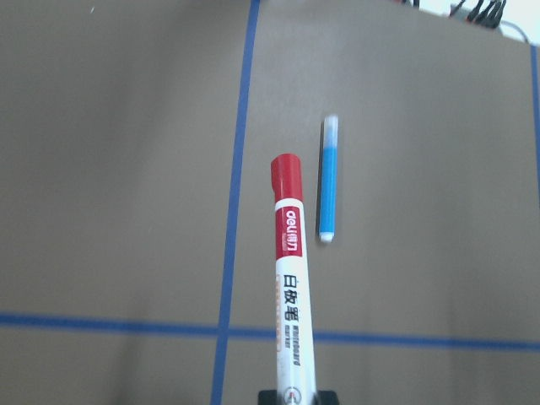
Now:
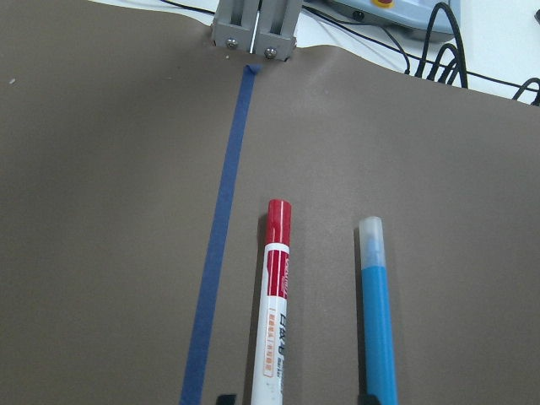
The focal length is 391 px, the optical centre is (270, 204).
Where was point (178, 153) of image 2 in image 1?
[211, 69]
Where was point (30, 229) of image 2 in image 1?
[133, 123]
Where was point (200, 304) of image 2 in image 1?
[233, 166]
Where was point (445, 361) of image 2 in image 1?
[363, 197]
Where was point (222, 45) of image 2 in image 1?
out of view
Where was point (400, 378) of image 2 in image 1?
[337, 205]
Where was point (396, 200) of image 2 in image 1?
[350, 102]
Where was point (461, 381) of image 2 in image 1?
[370, 207]
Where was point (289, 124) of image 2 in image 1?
[283, 44]
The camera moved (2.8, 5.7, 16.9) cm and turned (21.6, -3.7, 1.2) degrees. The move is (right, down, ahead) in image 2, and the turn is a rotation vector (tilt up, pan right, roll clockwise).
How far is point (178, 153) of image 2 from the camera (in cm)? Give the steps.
Same point in image 1: (211, 69)
Lens distortion: small
With the camera's turn undone = (211, 69) rotated by (-21.6, 3.7, -1.2) degrees = (238, 223)
Parallax in y = 223 − 153 = 70 px
Pixels from centre = 223 − 204 = 19 px
Depth = (focal length × move down − pixels from centre × move ahead) ÷ parallax = (391 × 5.7 − 19 × 16.9) ÷ 70 = (2228.7 − 321.1) ÷ 70 = 1907.6 ÷ 70 = 27.3 cm
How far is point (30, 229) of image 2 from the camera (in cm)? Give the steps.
Same point in image 1: (133, 123)
Lens distortion: small
With the camera's turn undone = (133, 123) rotated by (-21.6, 3.7, -1.2) degrees = (161, 275)
Parallax in x = 161 − 30 = 131 px
Pixels from centre = 161 − 270 = -109 px
Depth = (focal length × move right − pixels from centre × move ahead) ÷ parallax = (391 × 2.8 − (-109) × 16.9) ÷ 131 = (1094.8 − (-1842.1)) ÷ 131 = 2936.9 ÷ 131 = 22.4 cm
